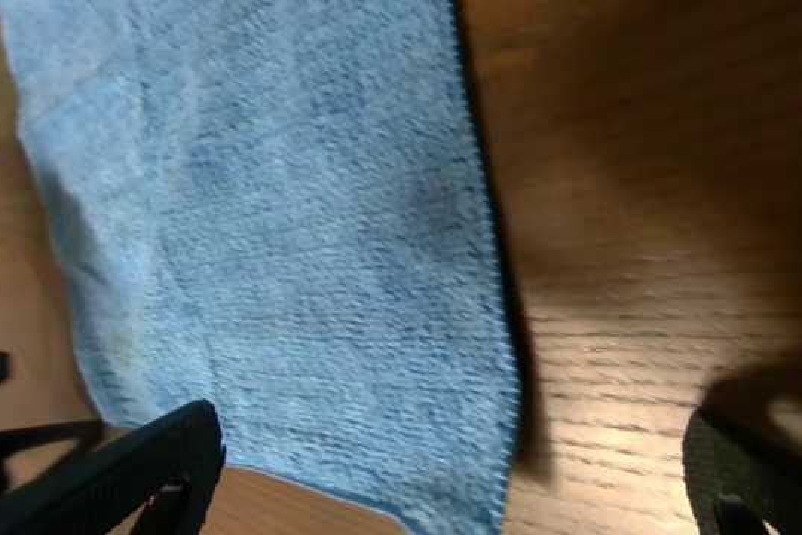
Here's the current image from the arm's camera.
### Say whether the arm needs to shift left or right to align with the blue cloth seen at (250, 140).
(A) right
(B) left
(B) left

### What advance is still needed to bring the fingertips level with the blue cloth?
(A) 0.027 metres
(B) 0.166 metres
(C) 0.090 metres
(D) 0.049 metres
(C) 0.090 metres

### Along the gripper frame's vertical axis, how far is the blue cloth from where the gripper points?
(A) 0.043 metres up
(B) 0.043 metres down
(A) 0.043 metres up

